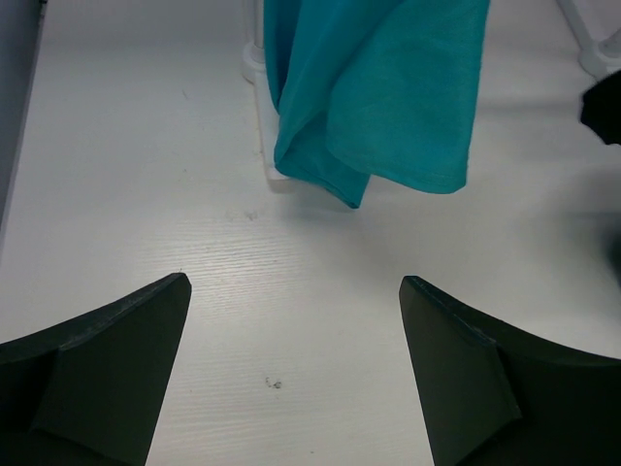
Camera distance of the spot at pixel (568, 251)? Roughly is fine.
0.46 metres
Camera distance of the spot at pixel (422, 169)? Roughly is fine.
0.27 metres
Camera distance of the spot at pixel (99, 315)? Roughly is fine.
0.10 metres
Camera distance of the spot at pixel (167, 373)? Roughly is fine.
0.13 metres
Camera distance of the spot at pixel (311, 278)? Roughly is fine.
0.42 metres
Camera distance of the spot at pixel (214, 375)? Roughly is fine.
0.38 metres
